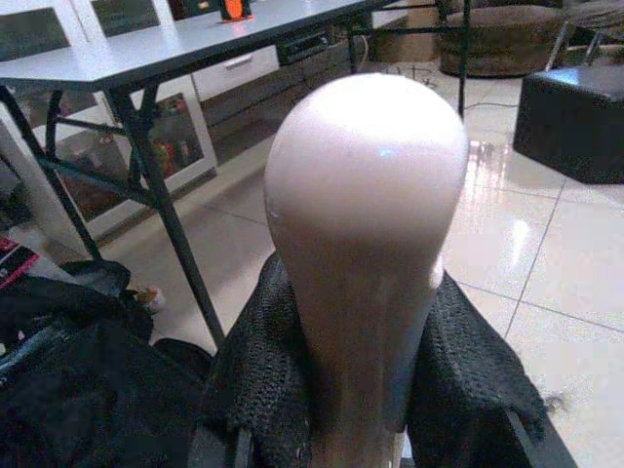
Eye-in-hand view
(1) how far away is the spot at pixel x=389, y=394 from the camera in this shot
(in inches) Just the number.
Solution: 2.5
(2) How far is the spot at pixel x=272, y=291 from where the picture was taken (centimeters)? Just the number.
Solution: 7.1
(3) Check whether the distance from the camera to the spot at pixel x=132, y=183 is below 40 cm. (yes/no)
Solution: No
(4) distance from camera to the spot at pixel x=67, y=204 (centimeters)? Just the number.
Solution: 101.5
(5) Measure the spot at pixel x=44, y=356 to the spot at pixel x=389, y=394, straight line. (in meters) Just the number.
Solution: 0.858
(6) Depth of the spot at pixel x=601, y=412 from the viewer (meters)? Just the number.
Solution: 0.681
